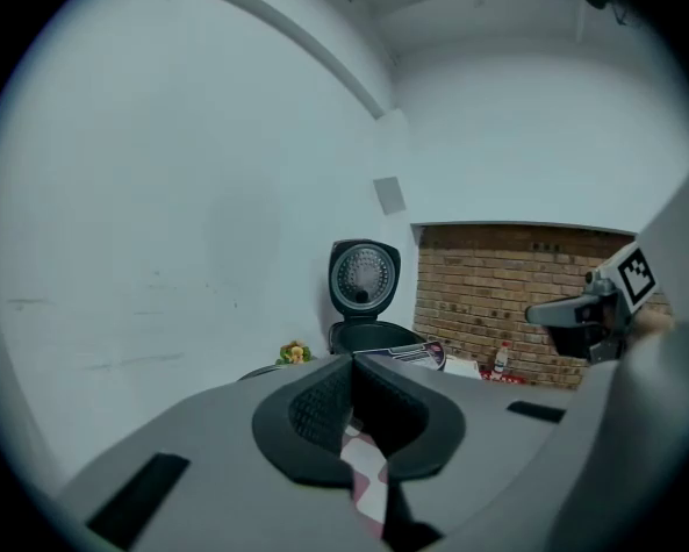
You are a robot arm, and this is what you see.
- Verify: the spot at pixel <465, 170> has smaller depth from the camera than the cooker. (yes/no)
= No.
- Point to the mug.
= Not in frame.
